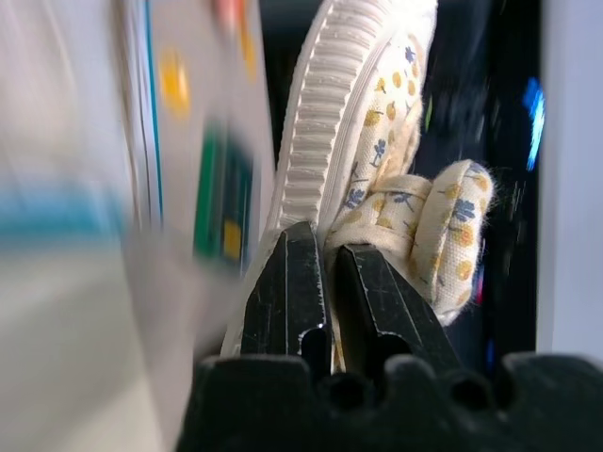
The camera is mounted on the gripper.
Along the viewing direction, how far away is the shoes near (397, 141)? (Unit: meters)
0.117 meters

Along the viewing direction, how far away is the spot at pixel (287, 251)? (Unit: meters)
0.085 meters

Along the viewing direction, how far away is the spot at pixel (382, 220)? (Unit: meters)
0.102 meters

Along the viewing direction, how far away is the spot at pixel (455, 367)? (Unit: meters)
0.067 meters

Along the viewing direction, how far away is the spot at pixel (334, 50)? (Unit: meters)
0.106 meters

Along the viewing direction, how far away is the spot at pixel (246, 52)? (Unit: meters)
0.479 meters

